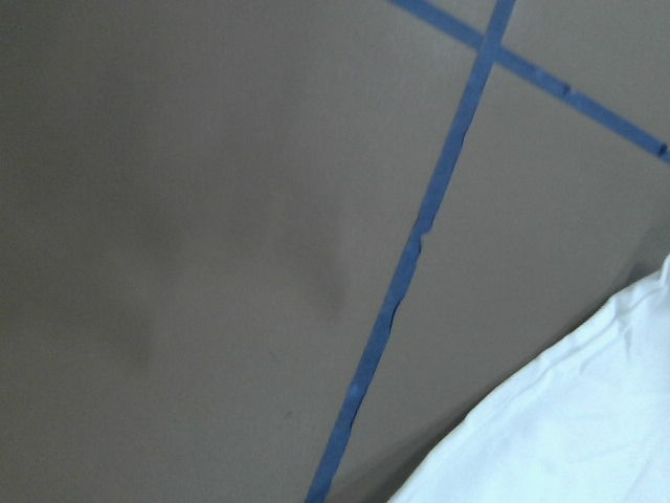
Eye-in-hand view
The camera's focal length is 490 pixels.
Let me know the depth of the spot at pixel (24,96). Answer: It's about 19.3 centimeters away.
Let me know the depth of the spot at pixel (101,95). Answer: It's about 20.3 centimeters away.
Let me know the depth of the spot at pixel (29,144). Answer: It's about 19.6 centimeters away.
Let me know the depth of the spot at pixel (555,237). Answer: It's about 26.7 centimeters away.
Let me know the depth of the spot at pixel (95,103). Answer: It's about 20.2 centimeters away.
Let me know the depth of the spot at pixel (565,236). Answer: It's about 26.9 centimeters away.
